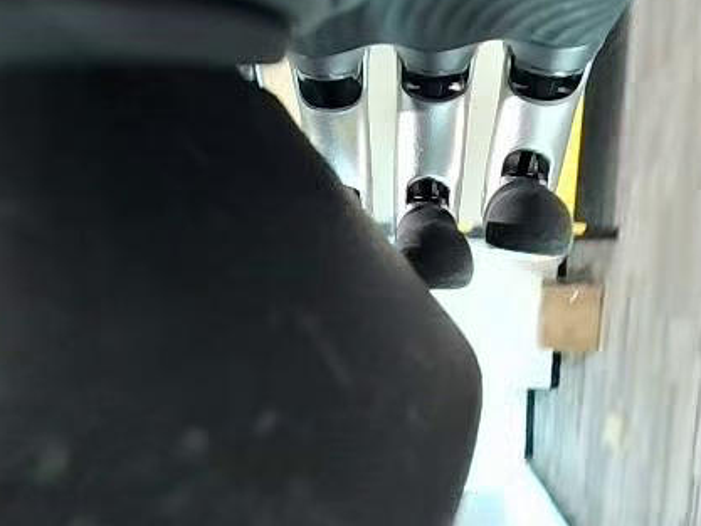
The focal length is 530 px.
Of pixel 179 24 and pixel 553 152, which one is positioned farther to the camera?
pixel 553 152

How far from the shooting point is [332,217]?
0.062 meters

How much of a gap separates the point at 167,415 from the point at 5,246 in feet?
0.065

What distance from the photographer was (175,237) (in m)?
0.053

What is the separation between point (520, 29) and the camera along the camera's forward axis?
0.088m

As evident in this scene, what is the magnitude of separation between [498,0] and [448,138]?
0.061m

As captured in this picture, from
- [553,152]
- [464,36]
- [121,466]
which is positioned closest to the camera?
[121,466]

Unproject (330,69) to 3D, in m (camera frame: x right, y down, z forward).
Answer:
(-0.004, -0.042, 0.121)

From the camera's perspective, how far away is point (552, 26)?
0.289ft

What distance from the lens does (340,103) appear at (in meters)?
0.131

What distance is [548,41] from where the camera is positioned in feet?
0.303

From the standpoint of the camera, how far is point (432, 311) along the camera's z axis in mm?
65

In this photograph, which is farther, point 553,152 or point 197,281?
point 553,152

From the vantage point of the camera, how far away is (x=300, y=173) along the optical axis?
0.207 feet

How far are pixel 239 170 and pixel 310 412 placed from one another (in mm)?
27

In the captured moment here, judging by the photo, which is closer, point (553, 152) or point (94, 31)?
point (94, 31)

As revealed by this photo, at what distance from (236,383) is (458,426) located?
2.6cm

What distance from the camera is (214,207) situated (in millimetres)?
55

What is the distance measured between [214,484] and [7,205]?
0.097 ft

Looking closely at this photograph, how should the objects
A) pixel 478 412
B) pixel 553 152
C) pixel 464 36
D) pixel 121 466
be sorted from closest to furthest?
pixel 121 466 < pixel 478 412 < pixel 464 36 < pixel 553 152

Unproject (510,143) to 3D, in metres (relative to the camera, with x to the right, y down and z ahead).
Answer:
(0.041, -0.030, 0.134)

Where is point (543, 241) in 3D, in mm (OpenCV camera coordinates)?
(49, -5, 130)
